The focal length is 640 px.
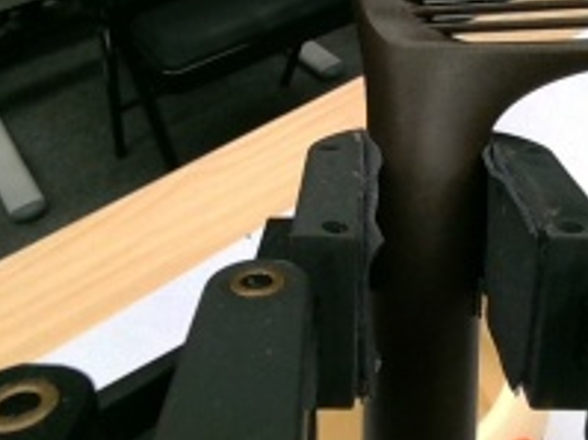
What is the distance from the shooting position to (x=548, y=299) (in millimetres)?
77

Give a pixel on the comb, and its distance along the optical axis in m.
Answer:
[450,54], 0.094 m

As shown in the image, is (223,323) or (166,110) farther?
(166,110)

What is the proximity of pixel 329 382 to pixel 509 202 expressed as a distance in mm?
35

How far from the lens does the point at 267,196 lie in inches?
16.05

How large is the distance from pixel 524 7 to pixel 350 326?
0.056 metres

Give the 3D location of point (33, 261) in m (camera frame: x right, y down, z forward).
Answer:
(-0.148, 0.023, 0.395)

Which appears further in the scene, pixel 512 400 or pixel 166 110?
pixel 166 110

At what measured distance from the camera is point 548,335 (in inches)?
3.11

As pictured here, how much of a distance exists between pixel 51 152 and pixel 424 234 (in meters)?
1.534

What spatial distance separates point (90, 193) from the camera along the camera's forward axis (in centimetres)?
140.5

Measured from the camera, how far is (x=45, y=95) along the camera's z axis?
5.524 ft

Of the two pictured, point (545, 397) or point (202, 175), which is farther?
point (202, 175)

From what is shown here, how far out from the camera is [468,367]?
10.5cm

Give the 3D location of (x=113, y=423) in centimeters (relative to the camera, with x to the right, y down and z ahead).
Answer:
(-1.9, 2.2, 7.2)

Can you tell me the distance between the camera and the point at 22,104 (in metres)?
1.666

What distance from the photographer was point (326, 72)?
157.6 cm
